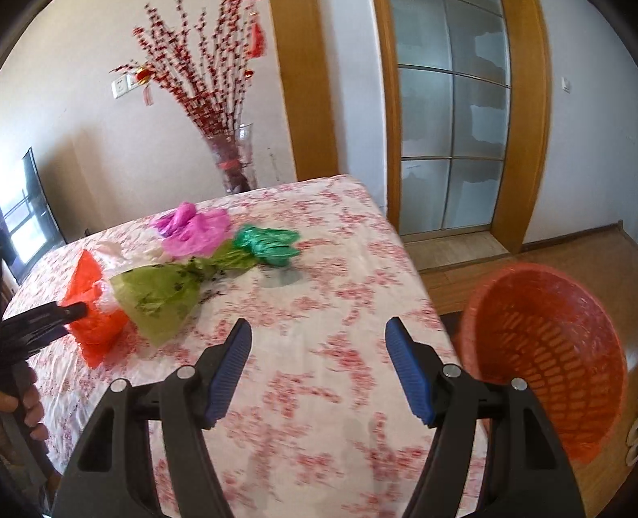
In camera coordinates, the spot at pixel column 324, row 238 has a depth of 351 millimetres.
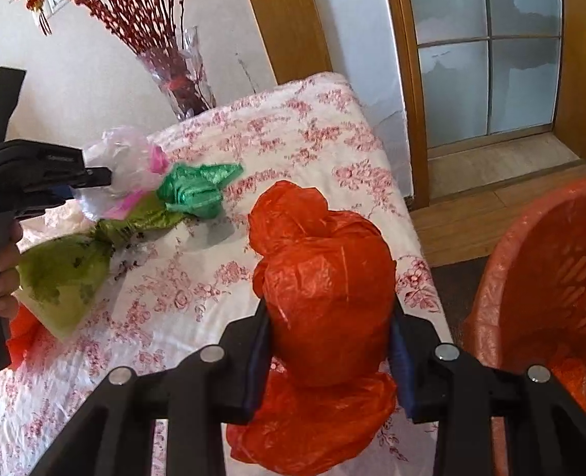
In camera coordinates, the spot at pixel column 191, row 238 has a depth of 267 millimetres.
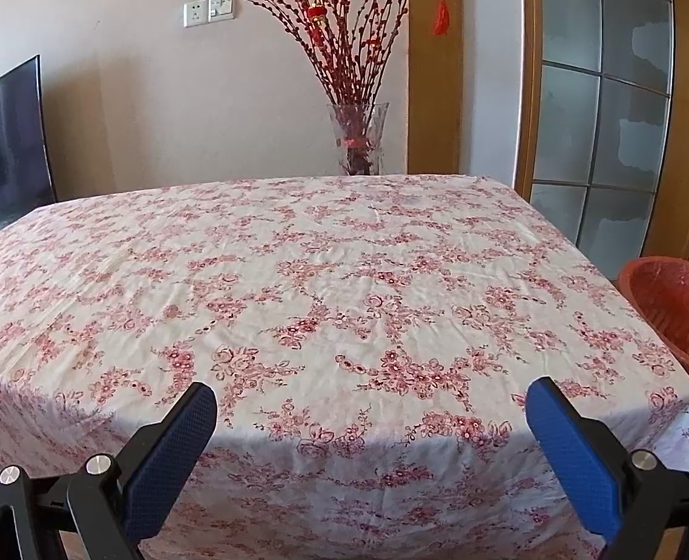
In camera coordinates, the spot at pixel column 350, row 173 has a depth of 814 millimetres.
